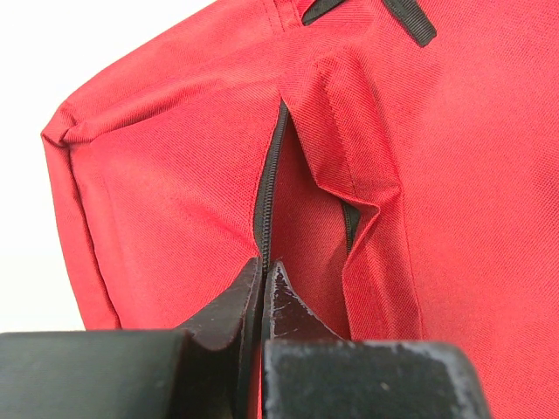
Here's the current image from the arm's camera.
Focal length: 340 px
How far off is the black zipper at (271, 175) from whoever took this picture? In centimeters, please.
15.2 cm
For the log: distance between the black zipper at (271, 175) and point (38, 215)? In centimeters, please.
34.2 cm
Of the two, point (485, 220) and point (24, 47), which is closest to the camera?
point (485, 220)
